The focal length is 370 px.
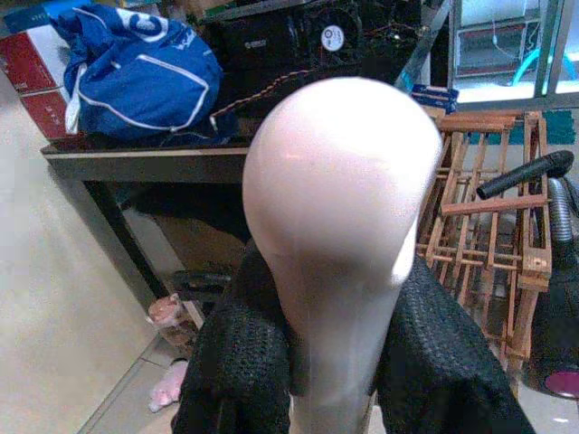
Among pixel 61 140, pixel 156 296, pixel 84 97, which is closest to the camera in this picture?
pixel 84 97

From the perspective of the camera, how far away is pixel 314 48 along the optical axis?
0.766 metres

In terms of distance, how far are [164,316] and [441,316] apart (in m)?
0.917

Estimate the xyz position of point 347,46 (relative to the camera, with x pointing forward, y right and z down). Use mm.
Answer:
(738, 110, -344)

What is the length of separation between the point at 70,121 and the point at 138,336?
2.232 ft

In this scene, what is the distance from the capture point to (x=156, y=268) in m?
1.081

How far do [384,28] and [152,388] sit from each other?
3.591 ft

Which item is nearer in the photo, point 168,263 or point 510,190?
point 510,190

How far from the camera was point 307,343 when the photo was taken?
65mm

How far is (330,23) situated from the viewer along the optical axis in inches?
28.61

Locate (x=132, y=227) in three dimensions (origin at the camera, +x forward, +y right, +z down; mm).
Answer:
(997, -439, 29)

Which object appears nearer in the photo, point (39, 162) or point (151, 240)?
point (39, 162)

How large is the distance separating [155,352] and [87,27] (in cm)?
86.6

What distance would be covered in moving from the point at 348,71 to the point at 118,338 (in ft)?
2.994

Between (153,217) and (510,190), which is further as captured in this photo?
(153,217)

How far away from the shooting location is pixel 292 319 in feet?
0.208

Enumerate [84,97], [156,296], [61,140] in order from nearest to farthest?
[84,97] < [61,140] < [156,296]

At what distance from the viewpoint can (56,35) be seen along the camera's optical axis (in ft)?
2.223

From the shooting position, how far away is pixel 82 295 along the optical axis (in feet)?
3.018

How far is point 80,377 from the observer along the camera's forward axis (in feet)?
3.056

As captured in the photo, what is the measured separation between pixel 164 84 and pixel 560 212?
754mm

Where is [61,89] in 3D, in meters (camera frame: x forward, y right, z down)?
(0.710, -0.454, -0.248)

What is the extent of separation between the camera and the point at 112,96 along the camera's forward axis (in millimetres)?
622
